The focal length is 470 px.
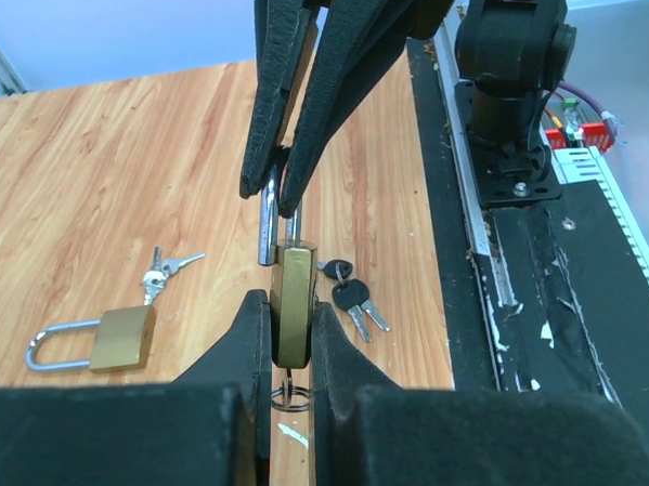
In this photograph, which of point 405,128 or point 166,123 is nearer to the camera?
point 405,128

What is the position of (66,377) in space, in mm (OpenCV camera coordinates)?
(-218, 113, 379)

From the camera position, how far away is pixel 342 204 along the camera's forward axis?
0.465 metres

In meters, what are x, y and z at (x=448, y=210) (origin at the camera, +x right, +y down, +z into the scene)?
(0.115, -0.030, 0.447)

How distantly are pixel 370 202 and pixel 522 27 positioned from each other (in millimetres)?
191

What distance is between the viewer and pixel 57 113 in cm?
68.1

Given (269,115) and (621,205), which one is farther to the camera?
(621,205)

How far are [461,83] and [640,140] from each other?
0.619 ft

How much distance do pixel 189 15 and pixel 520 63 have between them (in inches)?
21.36

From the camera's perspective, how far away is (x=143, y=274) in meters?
0.443

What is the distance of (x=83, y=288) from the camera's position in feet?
1.450

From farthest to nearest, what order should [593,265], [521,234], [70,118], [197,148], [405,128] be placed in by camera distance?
[70,118] > [197,148] > [405,128] > [521,234] > [593,265]

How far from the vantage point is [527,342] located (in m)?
0.345

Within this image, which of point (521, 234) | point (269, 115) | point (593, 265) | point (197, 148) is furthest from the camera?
point (197, 148)

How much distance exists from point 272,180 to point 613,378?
0.301 meters

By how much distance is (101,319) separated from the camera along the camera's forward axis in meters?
0.396

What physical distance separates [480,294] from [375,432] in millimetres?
369

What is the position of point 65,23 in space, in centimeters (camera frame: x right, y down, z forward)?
(-41.8, -35.5, 73.0)

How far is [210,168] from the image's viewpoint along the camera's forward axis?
536 millimetres

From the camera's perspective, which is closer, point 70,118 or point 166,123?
point 166,123

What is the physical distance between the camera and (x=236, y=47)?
0.754 m

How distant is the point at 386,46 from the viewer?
5.90 inches

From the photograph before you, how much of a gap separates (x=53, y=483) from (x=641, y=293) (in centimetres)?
41.0
